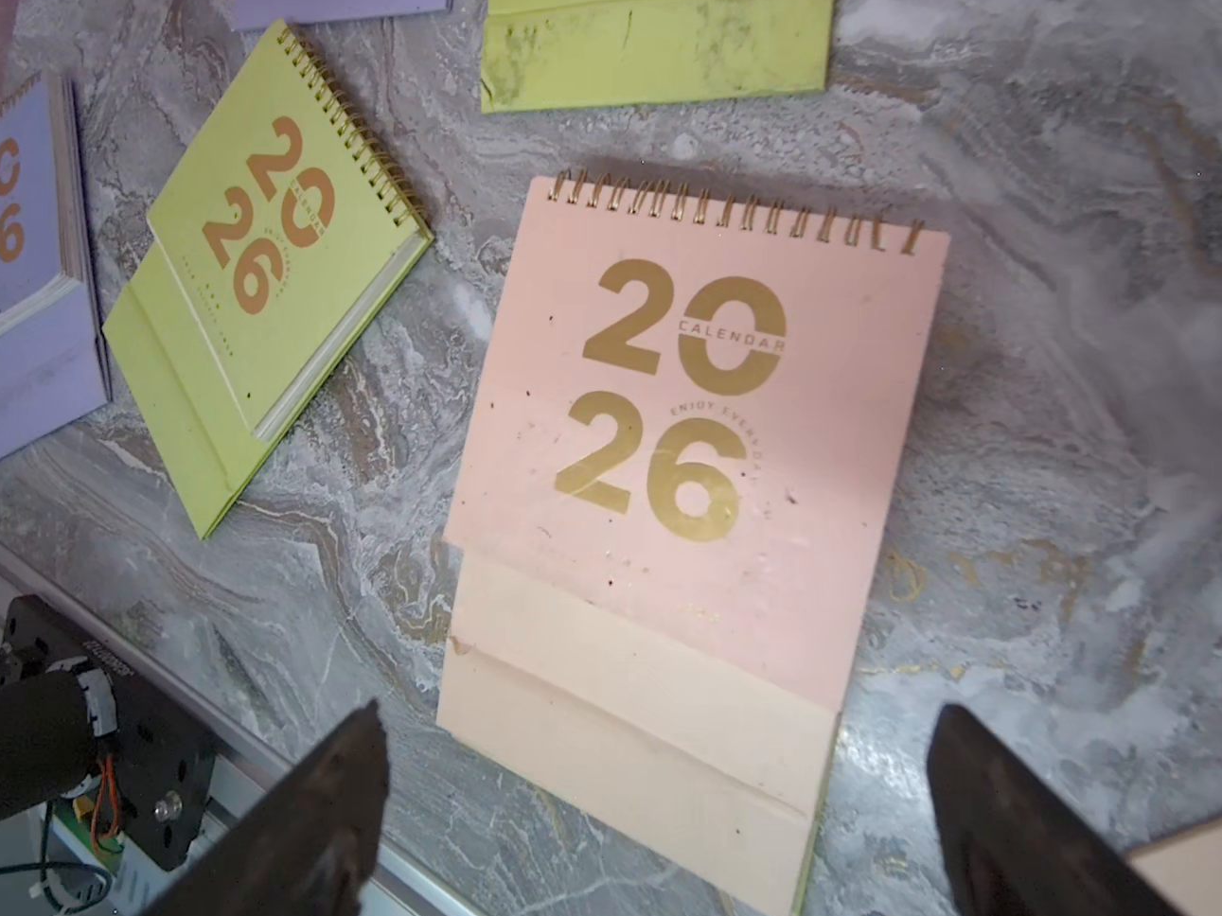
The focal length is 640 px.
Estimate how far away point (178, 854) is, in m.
0.334
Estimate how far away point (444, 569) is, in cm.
28.7
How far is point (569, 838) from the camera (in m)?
0.255
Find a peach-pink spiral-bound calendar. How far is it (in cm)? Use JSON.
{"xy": [694, 395], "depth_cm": 20.8}
